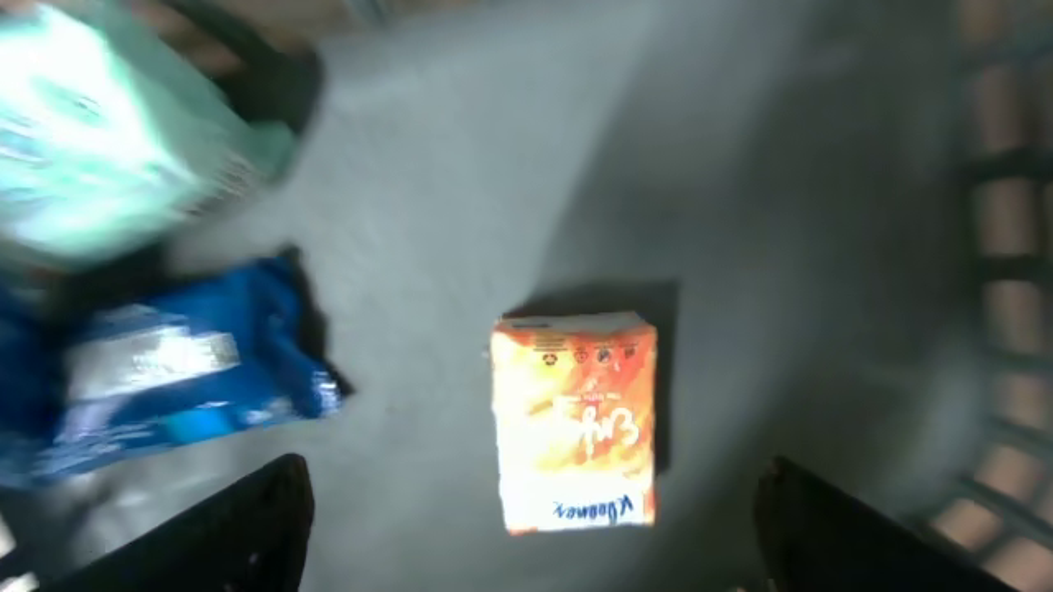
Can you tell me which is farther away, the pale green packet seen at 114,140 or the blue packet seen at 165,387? The blue packet.
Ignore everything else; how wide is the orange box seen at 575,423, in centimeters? 5.1 cm.
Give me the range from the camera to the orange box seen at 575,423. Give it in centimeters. 17.1 cm.
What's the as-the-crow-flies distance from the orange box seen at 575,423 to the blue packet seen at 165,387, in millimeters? 131 mm.
